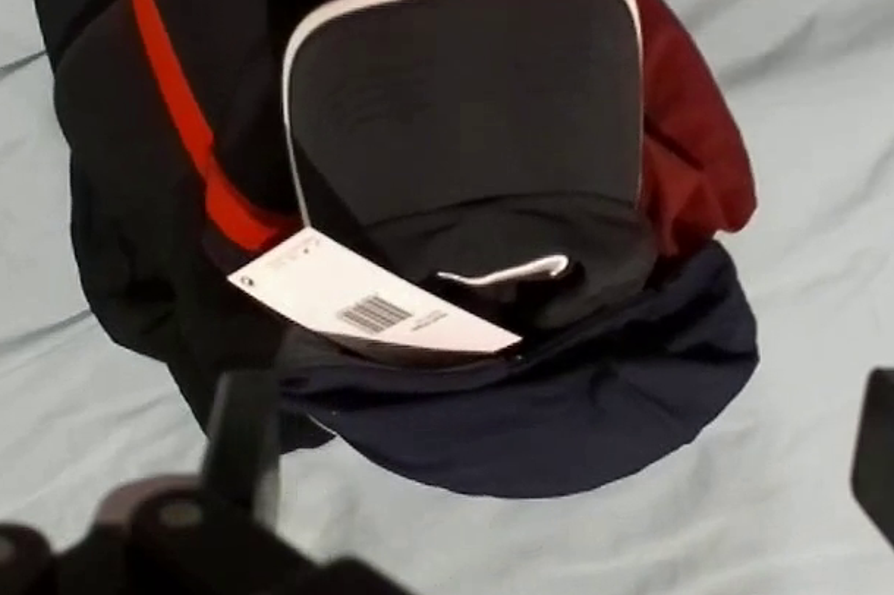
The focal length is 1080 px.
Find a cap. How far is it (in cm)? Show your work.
Location: (460, 76)
Edge pixels: (292, 165), (640, 138)
Span in the image = √((640 − 292)² + (165 − 138)²) = 349 px
Actual span ≈ 12.0 cm
Distance from the camera = focal length × actual span ÷ span in the image = 1080 × 12.0 ÷ 349 = 37.1 cm
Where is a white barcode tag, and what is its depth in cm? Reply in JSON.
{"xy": [311, 277], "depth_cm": 38.1}
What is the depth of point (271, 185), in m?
0.442
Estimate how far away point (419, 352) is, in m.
0.412
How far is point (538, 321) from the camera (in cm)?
40.0
